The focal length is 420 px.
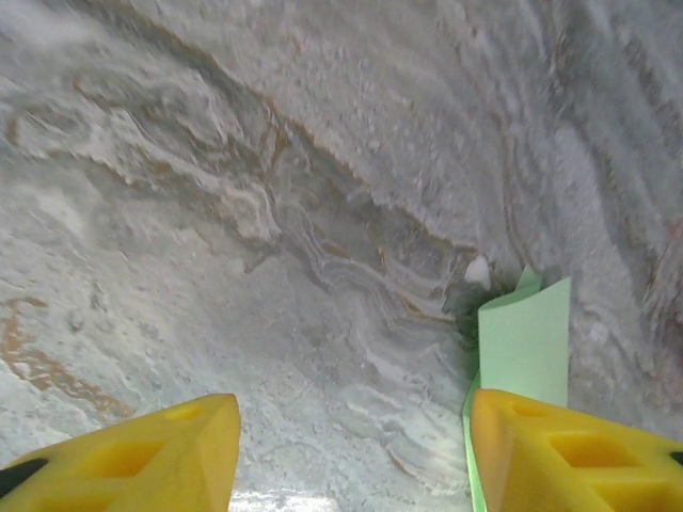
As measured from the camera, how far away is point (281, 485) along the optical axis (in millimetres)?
182

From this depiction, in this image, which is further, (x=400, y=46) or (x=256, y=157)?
(x=400, y=46)

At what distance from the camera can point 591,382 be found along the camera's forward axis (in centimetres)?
29.9

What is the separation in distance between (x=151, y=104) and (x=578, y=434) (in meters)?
0.166

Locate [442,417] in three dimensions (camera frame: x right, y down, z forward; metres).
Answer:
(0.052, 0.088, 0.228)

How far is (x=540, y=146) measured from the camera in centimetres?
26.7

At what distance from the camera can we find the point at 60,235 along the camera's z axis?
142 mm

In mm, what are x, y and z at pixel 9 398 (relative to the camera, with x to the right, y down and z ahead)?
(-110, 46, 135)

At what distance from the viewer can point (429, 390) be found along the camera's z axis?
0.734ft

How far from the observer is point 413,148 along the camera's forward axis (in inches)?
8.53

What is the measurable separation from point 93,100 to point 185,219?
5.1cm

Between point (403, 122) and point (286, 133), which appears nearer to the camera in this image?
point (286, 133)

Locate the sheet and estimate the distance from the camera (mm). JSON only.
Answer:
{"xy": [525, 340], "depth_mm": 247}

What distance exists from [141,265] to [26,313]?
0.038 metres

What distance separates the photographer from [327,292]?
0.632 feet

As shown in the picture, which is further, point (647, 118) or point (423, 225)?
point (647, 118)

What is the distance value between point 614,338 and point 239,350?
284mm

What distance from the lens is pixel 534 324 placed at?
0.822ft
